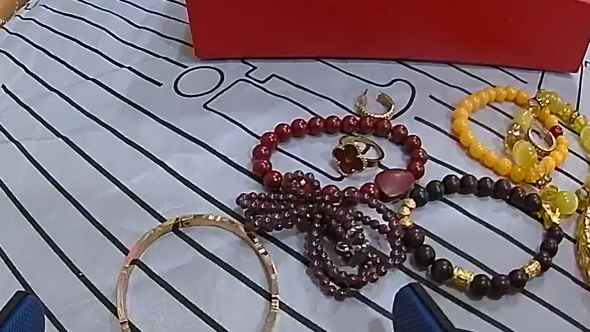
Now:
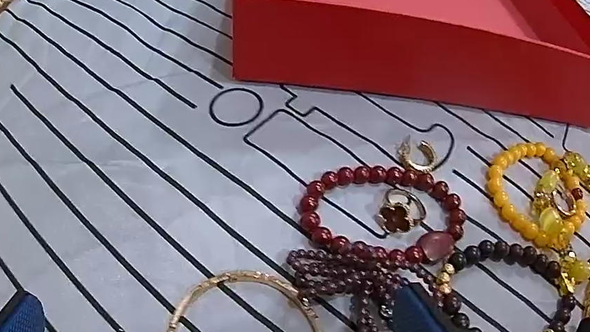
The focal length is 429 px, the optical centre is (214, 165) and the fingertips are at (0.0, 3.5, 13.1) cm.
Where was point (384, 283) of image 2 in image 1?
[337, 218]
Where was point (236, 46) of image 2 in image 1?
[193, 26]
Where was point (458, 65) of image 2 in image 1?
[410, 18]
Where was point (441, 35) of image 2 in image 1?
out of view
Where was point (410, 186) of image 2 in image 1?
[369, 133]
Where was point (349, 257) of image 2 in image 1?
[300, 196]
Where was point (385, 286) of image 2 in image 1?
[338, 220]
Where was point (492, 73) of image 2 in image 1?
[448, 22]
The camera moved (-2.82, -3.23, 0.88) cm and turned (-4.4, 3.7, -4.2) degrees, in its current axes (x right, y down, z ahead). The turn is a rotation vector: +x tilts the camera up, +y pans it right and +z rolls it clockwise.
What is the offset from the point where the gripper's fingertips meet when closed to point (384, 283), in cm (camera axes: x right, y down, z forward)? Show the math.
Match in image 1: (337, 218)
Lens distortion: too large to triangulate
Depth by eye ≈ 13.7 cm
Right of the camera ≈ 5.9 cm
Down from the camera ≈ 4.1 cm
Offset = (right, down, depth) − fingertips = (5.9, 4.1, 13.7) − (0.0, 3.5, 13.1) = (5.9, 0.6, 0.6) cm
Would closing now pinch that exact spot? no
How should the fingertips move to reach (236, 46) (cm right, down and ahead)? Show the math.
Match in image 1: (193, 26)
Lens distortion: small
Corrected for the turn = (193, 26) rotated by (4.4, -3.7, 4.2) degrees = (176, -14)
Parallax in x = 176 − 236 = -60 px
Pixels from centre = 176 − 214 = -38 px
Depth = (focal length × move right − pixels from centre × move ahead) / parallax = (429 × (-2.82) − (-38) × 0.88) / (-60) = (-1209.78 − (-33.44)) / (-60) = -1176.34 / (-60) = 19.6 cm
Right of the camera = (x − centre x) × depth / focal length = (236 − 214) × 19.6 / 429 = 1.0 cm
Down from the camera = (y − centre y) × depth / focal length = (46 − 165) × 19.6 / 429 = -5.4 cm
Offset = (right, down, depth) − fingertips = (1.0, -5.4, 19.6) − (0.0, 3.5, 13.1) = (1.0, -8.9, 6.5) cm
Would closing now pinch that exact spot? no
